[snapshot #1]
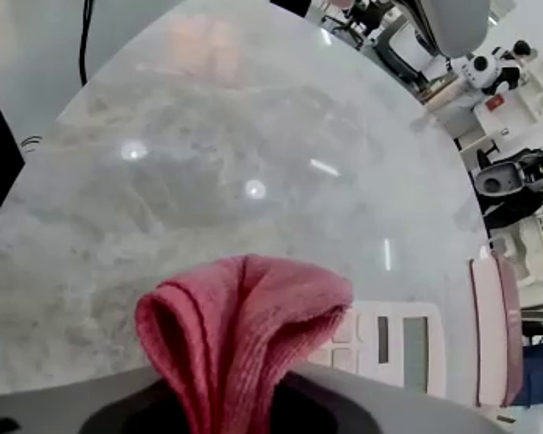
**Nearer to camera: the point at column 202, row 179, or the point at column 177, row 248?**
the point at column 177, row 248

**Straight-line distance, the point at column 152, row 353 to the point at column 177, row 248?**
approx. 7.5 centimetres

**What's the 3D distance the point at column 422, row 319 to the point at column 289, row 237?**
approx. 11.3 centimetres

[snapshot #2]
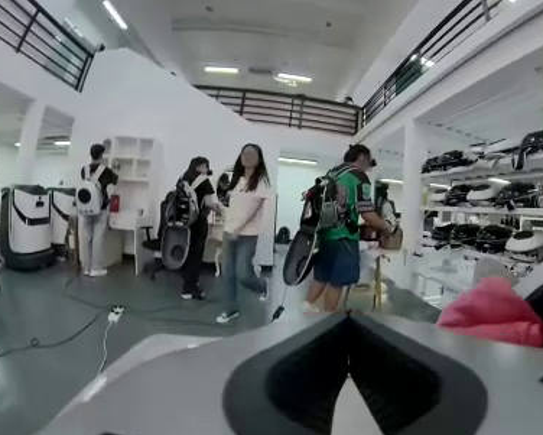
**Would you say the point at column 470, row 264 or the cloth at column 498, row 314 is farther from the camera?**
the point at column 470, row 264

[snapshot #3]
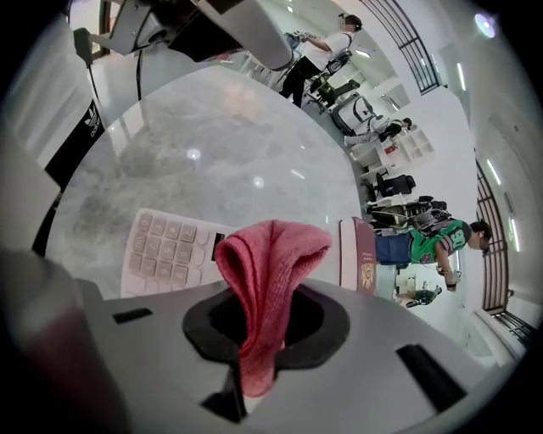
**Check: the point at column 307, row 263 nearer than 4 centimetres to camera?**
no

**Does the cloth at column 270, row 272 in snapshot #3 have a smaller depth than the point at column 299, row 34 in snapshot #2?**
yes

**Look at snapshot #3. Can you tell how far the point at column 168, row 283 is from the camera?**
approx. 9.9 centimetres

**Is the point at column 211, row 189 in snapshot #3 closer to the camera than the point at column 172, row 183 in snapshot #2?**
yes

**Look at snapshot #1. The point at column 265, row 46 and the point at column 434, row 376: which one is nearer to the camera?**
the point at column 434, row 376

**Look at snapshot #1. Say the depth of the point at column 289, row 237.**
approx. 16.9 centimetres

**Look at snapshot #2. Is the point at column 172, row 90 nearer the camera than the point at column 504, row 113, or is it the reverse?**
the point at column 504, row 113

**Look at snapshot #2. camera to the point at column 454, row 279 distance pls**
approx. 174.8 centimetres

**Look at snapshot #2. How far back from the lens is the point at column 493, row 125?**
approx. 204.6 centimetres

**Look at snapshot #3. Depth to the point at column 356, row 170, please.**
approx. 263.1 centimetres

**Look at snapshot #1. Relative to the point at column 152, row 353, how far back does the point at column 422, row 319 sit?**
approx. 8.7 centimetres

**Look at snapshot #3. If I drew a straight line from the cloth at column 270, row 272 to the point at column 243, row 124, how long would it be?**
approx. 27.5 centimetres

